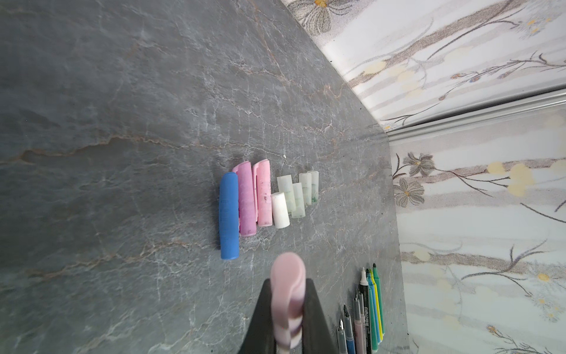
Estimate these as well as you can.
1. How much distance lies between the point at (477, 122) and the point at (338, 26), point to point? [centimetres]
It comes to 59.5 centimetres.
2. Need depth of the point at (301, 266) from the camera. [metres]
It's roughly 0.078 metres from the lens.
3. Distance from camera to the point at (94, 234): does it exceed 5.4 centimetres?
Yes
